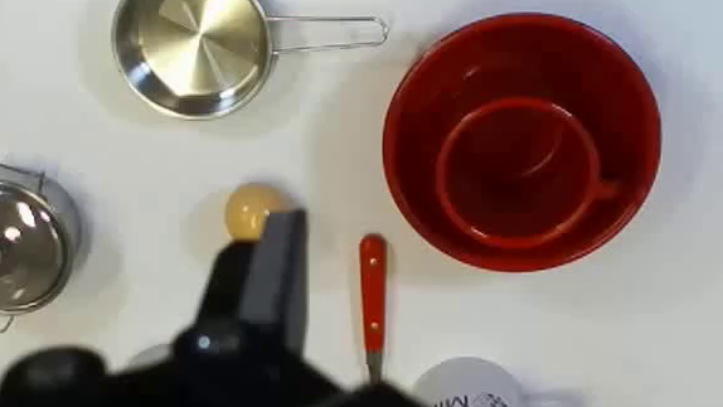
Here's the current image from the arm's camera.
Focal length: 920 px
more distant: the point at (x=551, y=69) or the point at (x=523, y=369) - The point at (x=523, y=369)
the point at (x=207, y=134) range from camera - 23.8 inches
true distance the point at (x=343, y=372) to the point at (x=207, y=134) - 7.8 inches
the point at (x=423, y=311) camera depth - 25.4 inches
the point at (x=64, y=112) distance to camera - 23.9 inches
